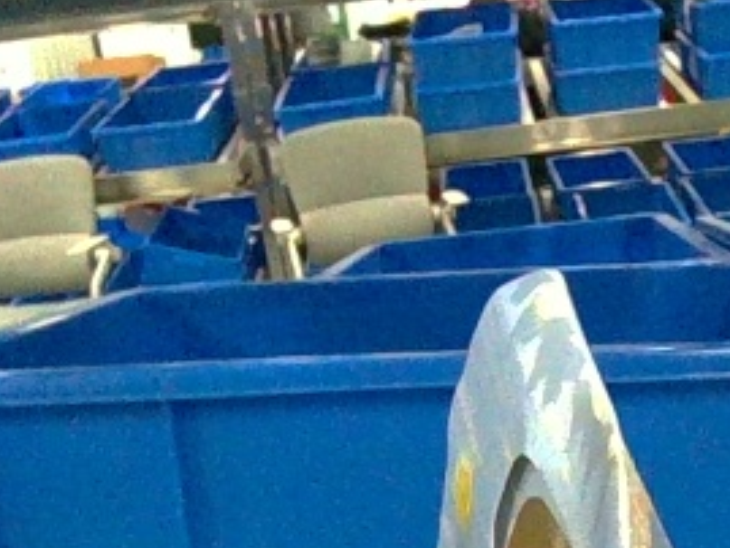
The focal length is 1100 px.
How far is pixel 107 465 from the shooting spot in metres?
0.528

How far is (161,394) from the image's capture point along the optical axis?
19.92 inches

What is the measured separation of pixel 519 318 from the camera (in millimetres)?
148

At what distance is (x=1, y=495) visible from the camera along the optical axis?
1.772 ft

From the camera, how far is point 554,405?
13.1 cm

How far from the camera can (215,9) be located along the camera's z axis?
1.224m

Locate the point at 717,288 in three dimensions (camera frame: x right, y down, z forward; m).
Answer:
(0.258, 0.009, 0.779)

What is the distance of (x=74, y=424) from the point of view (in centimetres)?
52.6

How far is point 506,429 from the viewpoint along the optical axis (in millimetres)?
150

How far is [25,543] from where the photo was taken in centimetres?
54.4
